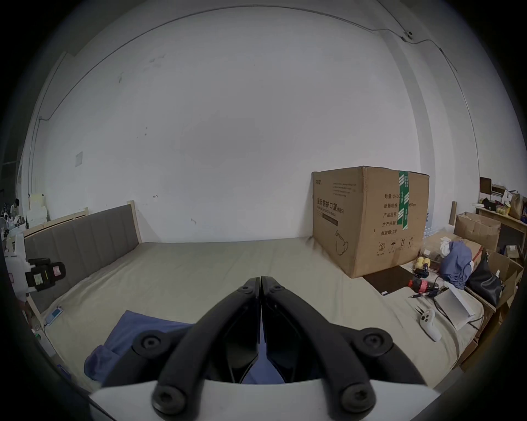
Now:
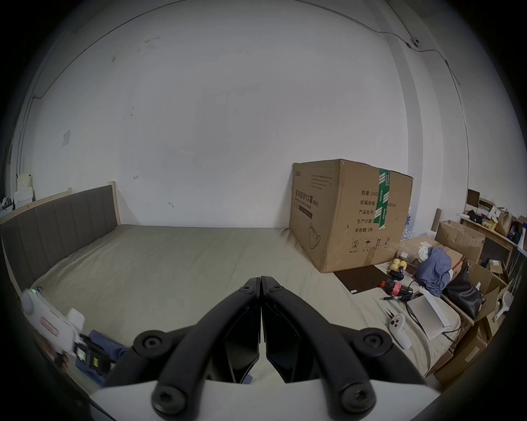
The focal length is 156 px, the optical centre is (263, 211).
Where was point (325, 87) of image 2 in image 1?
[334, 93]
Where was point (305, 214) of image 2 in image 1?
[330, 222]
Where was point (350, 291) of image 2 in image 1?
[381, 293]
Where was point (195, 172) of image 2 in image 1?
[216, 188]
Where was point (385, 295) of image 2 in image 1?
[414, 293]
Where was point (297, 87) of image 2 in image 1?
[307, 96]
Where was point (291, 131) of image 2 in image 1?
[306, 141]
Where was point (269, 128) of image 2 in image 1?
[285, 140]
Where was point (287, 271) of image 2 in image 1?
[319, 280]
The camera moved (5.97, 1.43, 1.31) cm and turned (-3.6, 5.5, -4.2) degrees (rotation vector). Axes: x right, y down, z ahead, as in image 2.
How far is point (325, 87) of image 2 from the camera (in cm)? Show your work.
In image 1: (334, 93)
Lens distortion: too large to triangulate
Estimated depth ~ 95.9 cm
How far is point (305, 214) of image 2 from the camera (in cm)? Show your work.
In image 1: (330, 222)
Lens distortion: small
Corrected for the turn = (330, 222) rotated by (3.6, -5.5, 4.2) degrees = (312, 216)
Shift in x = 312 - 305 = 7 px, too small to triangulate
Estimated depth ~ 87.8 cm
